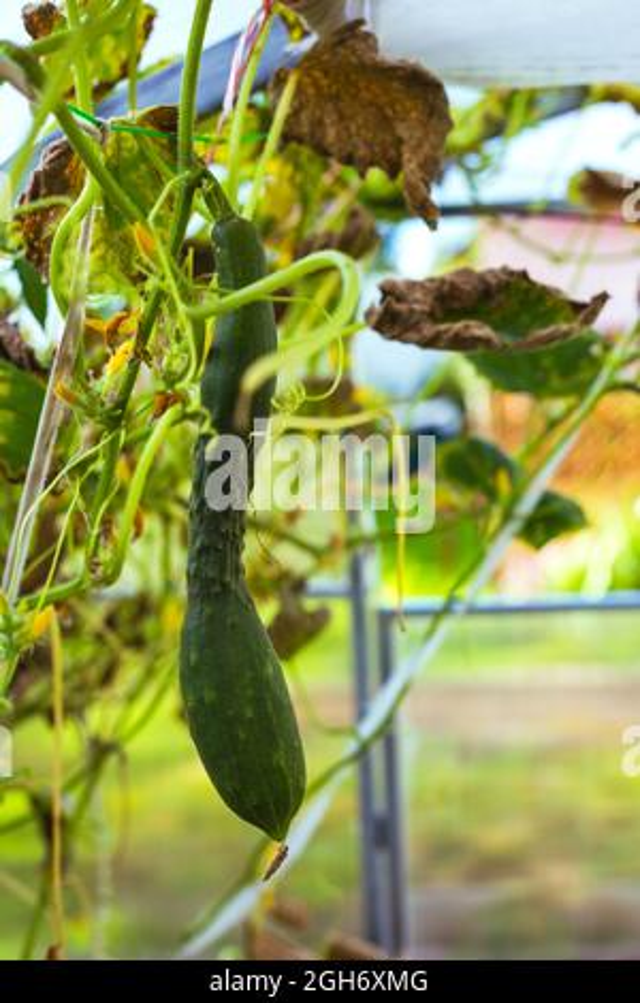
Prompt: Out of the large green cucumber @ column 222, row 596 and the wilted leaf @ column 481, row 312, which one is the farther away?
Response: the wilted leaf

